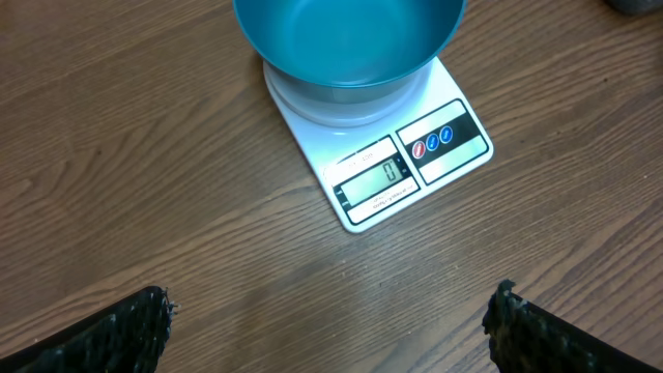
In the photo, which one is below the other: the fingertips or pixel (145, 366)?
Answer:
Pixel (145, 366) appears below the fingertips in the photo.
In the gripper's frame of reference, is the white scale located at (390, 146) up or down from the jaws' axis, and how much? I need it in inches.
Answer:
It's 1.0 inches down.
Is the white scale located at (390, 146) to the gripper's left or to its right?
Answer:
I'd say right.
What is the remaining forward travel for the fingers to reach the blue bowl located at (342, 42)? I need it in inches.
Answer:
9.8 inches.
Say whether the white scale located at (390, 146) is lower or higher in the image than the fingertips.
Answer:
In the image, the white scale located at (390, 146) appears higher than the fingertips.
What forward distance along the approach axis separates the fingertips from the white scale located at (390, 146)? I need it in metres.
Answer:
It's 0.210 metres.
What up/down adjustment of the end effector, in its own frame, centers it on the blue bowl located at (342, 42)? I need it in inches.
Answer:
You'd move 2.2 inches up.
